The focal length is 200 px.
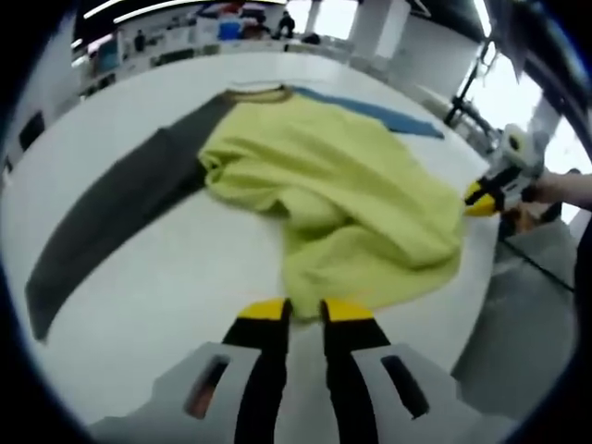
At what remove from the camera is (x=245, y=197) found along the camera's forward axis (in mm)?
157

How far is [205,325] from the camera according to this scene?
0.100 meters

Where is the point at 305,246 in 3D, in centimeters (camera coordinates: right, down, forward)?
(0.2, 2.1, 14.3)

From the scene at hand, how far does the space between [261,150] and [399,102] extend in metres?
0.615

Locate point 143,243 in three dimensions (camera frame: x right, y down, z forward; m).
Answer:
(-0.128, 0.021, 0.118)

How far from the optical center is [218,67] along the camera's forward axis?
442 millimetres

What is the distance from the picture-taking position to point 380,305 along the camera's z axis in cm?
13.1

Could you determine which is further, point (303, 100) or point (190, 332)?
point (303, 100)

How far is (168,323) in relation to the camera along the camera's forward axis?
93mm

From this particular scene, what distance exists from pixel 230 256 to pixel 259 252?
2.1 centimetres

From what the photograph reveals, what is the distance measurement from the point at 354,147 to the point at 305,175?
3.66 inches

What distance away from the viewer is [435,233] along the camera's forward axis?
166 mm

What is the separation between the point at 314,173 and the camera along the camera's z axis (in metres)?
0.181

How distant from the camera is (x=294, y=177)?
17.4 cm

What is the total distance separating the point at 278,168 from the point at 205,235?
0.292 ft

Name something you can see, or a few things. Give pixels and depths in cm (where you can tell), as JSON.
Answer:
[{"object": "garment", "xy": [324, 185], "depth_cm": 17.5}, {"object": "dark grey sleeve", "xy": [111, 217]}]

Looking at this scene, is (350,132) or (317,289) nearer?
(317,289)

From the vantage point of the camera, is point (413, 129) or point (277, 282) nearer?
point (277, 282)
